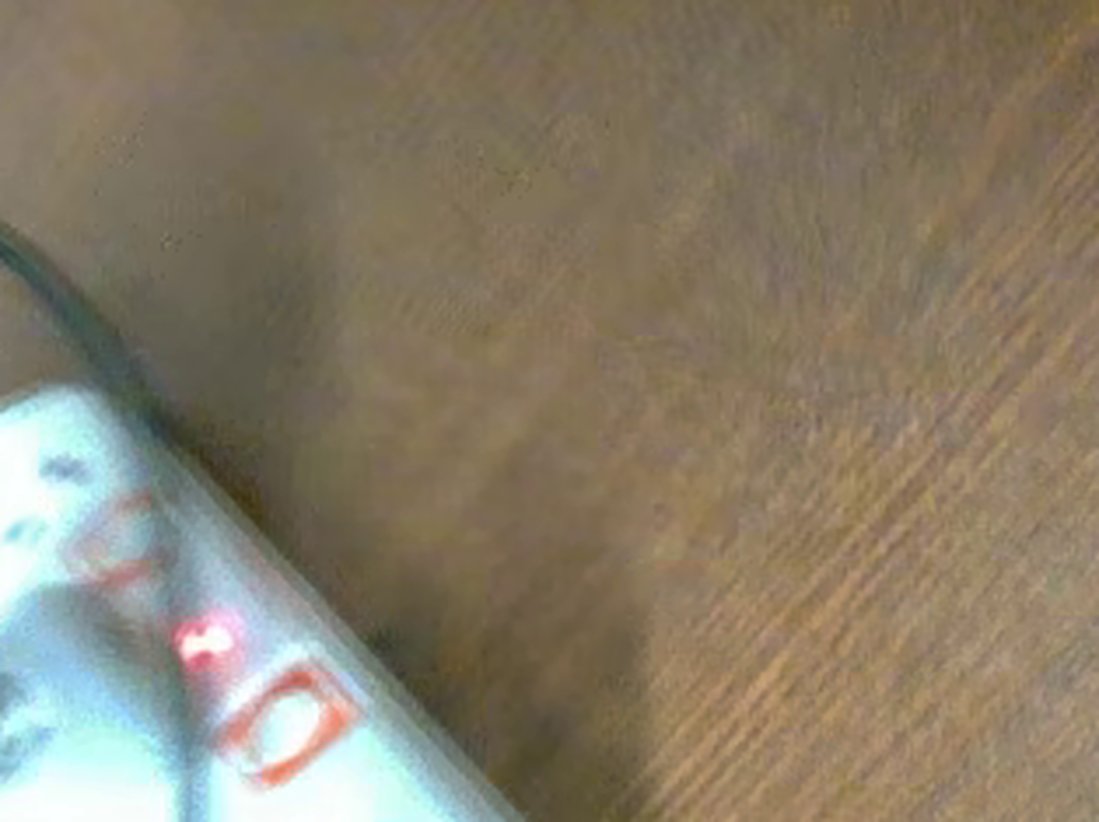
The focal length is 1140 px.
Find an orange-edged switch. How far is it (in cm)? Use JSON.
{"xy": [299, 715], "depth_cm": 21.4}
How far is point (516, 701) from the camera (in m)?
0.225
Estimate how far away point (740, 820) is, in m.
0.207
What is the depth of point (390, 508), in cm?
24.0
